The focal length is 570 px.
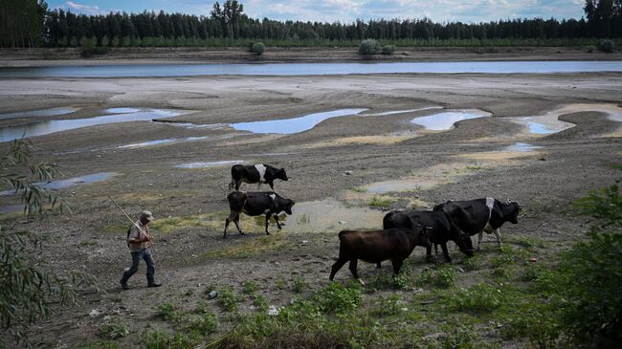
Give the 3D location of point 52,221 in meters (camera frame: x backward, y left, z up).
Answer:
(-16.67, 7.56, -1.37)

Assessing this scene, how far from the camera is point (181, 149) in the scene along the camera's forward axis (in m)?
27.8

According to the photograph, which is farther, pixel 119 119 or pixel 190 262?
pixel 119 119

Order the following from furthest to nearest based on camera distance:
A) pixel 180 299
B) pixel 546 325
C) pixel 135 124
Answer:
1. pixel 135 124
2. pixel 180 299
3. pixel 546 325

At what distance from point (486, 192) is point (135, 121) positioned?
78.4ft

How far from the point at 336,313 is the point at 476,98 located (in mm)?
39352

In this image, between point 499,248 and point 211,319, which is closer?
point 211,319

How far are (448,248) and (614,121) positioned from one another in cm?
2477

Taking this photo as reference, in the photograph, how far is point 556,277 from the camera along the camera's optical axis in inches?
415

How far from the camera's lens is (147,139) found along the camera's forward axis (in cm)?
3084

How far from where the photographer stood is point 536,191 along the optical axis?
18828 millimetres

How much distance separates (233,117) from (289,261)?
84.3 ft

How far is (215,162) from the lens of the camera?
25.0 m

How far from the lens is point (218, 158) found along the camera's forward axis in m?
25.8

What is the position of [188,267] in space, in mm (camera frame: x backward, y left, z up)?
(-13062, 2816, -2125)

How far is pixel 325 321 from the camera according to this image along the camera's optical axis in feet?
30.2

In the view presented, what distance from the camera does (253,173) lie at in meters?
19.2

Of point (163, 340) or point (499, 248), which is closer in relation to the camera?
point (163, 340)

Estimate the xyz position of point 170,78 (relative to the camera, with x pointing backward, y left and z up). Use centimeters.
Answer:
(-6981, 1716, 1171)

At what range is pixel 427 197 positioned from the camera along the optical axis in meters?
18.4

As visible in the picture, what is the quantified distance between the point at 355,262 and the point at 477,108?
1278 inches

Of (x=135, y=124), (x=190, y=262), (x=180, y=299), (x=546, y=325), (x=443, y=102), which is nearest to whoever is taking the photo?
(x=546, y=325)

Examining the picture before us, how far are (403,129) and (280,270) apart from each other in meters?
21.6
